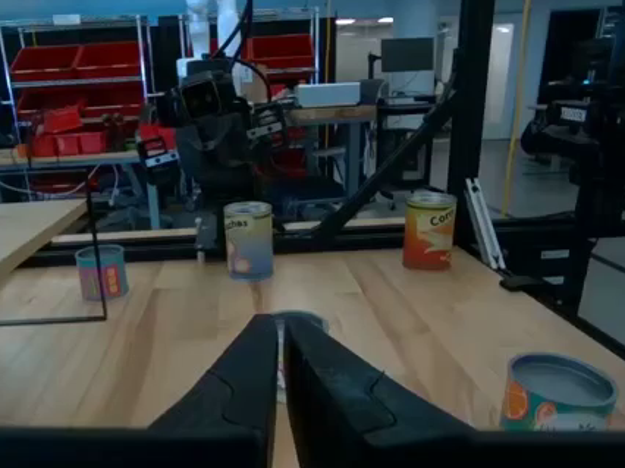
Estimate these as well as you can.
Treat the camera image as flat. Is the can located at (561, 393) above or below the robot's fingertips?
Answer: Below.
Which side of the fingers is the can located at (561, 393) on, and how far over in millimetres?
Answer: Right: 201 mm.
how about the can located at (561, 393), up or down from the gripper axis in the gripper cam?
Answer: Down.
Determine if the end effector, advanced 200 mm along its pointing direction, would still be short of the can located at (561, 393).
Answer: No.
